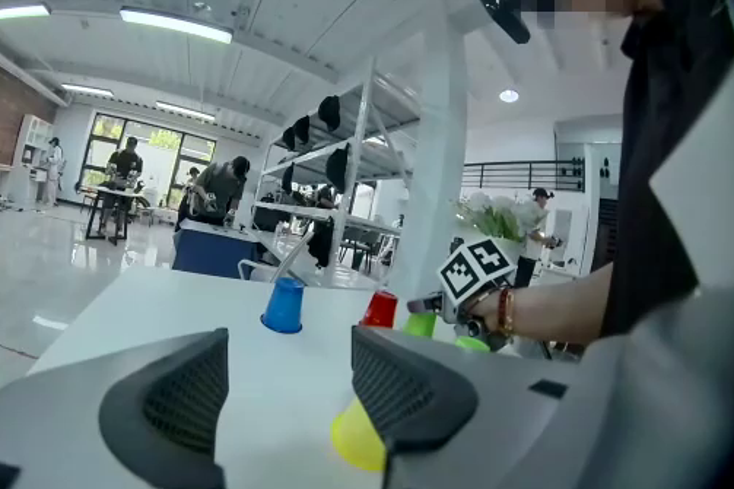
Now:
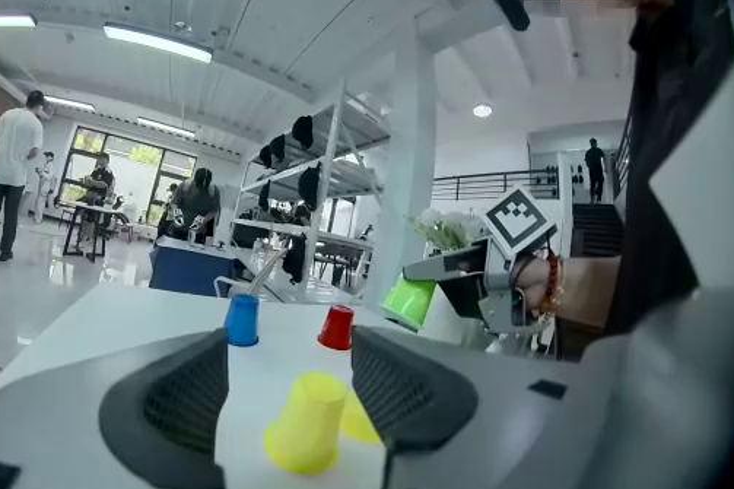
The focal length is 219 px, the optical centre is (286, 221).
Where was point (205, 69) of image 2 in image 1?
[224, 50]
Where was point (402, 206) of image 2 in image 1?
[432, 191]
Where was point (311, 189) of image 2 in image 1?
[339, 171]
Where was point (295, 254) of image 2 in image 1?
[322, 238]
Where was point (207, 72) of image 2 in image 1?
[227, 53]
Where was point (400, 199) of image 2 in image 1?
[430, 183]
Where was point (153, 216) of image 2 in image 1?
[174, 200]
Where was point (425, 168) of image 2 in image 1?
[456, 152]
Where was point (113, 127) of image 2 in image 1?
[131, 113]
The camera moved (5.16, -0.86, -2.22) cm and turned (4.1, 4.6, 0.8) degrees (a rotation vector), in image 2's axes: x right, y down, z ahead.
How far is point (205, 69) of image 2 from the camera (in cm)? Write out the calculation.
In image 1: (224, 50)
Lens distortion: too large to triangulate
Estimated depth ≈ 257.2 cm
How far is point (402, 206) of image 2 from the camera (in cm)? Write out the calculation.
In image 1: (432, 191)
Lens distortion: too large to triangulate
Estimated depth ≈ 121.8 cm
